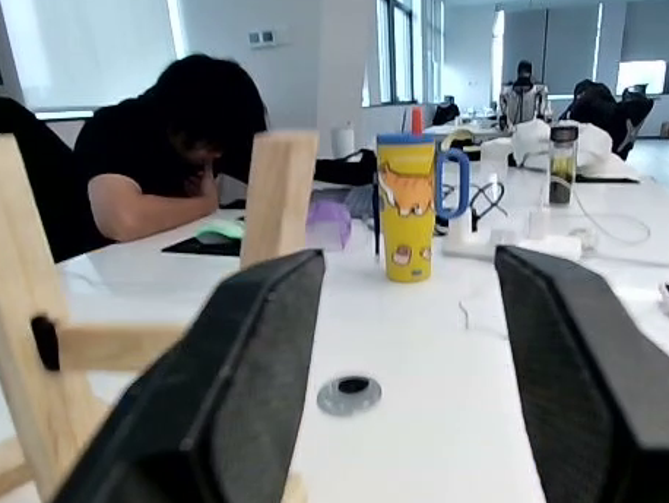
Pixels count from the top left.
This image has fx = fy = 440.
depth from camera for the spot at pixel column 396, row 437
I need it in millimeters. 329 millimetres
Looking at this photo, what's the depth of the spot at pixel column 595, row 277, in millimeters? 69 millimetres
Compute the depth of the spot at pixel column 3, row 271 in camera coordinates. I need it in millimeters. 252 millimetres
